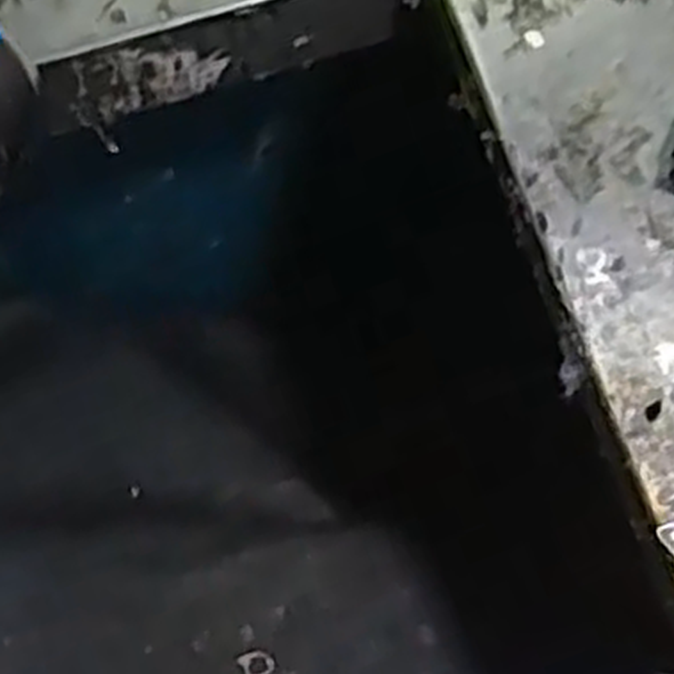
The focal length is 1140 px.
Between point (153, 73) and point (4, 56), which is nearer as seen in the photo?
point (4, 56)

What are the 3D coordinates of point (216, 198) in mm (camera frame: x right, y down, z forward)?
(-59, -67, 558)

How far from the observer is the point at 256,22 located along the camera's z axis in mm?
386

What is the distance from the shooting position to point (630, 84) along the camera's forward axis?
0.354m

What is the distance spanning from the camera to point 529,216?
34.2 centimetres

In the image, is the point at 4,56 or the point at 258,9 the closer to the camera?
the point at 4,56

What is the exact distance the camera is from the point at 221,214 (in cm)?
56.1

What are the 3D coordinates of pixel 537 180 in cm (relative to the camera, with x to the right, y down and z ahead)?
(6.0, -4.6, 34.4)

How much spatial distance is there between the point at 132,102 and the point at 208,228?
16.2 cm

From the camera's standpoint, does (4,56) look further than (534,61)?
No

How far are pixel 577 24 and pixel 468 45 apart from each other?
0.035 metres

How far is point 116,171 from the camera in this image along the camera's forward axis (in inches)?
21.82

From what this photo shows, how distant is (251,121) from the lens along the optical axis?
54.0cm

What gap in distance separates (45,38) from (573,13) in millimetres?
169

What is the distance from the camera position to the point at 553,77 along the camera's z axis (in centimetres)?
35.6

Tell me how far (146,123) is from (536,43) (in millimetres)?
235

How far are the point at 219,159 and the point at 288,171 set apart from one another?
34 millimetres

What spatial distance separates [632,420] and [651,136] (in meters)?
0.090

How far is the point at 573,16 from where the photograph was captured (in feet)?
1.193

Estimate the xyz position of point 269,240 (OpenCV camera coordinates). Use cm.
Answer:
(-3.3, -4.7, 56.3)

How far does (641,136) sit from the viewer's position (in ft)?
1.141
